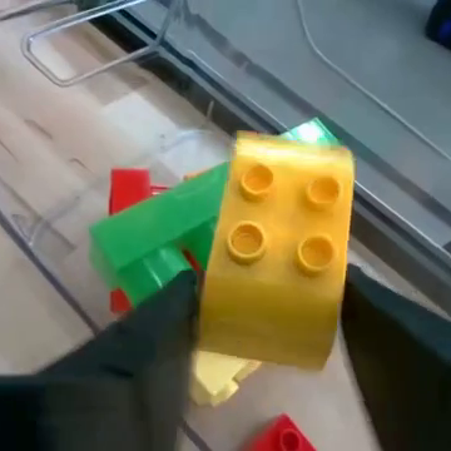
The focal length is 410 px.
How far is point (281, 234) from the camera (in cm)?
9.9
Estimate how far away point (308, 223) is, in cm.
10.0
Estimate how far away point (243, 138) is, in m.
0.111
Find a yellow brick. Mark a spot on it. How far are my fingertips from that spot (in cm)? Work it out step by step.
Where the fingertips would meet: pixel (274, 291), depth ≈ 10.9 cm
Yellow brick: pixel (271, 300), depth ≈ 9.5 cm
Ahead = object depth − fingertip depth = 9.5 − 10.9 = -1.4 cm
Right of the fingertips ≈ -0.2 cm
Down from the fingertips ≈ 0.0 cm
Straight-line distance = √(ahead² + right² + down²) = √((-1.4)² + (-0.2)² + 0.0²) = 1.4 cm
